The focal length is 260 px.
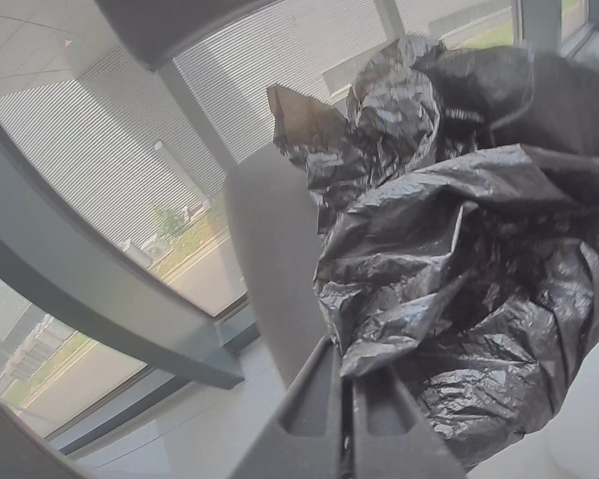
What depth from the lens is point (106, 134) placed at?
1.118 ft

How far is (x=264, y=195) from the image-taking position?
0.263 m

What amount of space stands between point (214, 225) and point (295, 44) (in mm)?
392

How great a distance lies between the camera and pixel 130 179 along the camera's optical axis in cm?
40.0

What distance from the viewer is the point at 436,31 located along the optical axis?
1.567 feet

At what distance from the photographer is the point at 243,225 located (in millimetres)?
250

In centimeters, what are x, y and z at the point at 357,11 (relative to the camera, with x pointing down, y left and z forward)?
(-35.8, -8.1, 29.9)

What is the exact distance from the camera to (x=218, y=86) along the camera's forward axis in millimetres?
309

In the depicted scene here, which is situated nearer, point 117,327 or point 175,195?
point 117,327

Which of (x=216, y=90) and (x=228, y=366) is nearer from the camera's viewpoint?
(x=216, y=90)

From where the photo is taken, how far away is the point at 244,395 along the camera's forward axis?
0.604m

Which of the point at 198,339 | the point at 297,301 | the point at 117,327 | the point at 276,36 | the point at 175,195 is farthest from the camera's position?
the point at 198,339

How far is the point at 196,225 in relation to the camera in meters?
0.520

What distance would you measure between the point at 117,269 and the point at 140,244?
67mm

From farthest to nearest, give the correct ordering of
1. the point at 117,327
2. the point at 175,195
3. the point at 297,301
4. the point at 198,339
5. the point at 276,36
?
the point at 198,339
the point at 175,195
the point at 117,327
the point at 276,36
the point at 297,301

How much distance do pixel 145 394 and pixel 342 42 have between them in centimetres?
97.2

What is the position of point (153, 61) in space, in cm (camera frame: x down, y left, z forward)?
(-19.6, 17.7, 23.5)

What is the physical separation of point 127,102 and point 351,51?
0.382m

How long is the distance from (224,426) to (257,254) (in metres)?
0.598

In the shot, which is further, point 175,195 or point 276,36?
point 175,195

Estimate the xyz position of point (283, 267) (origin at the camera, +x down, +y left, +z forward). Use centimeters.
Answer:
(2.1, 1.2, 19.4)

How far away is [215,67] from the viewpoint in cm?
29.1

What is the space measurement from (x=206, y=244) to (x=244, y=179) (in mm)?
291
